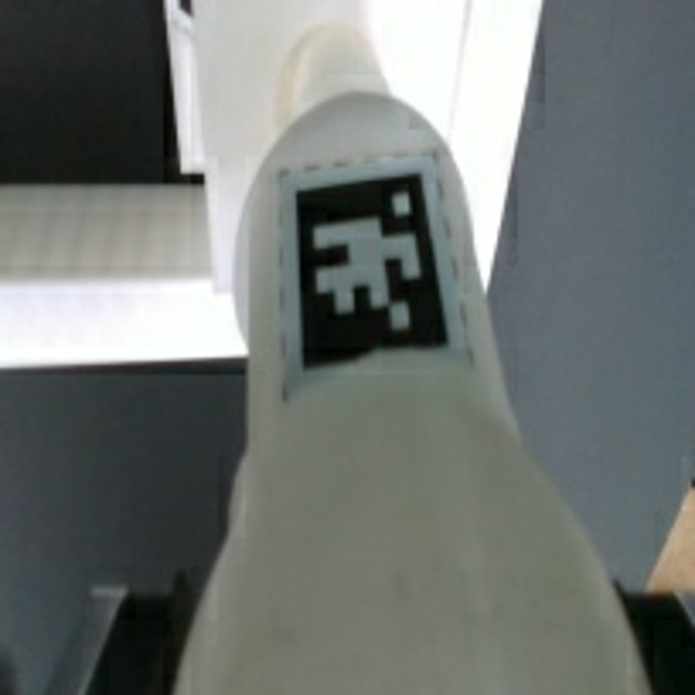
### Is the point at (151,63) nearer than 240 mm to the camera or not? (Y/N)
Y

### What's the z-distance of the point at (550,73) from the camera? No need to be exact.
194 mm

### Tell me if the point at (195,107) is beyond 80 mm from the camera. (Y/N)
Y

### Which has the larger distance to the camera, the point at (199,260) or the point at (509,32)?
the point at (199,260)

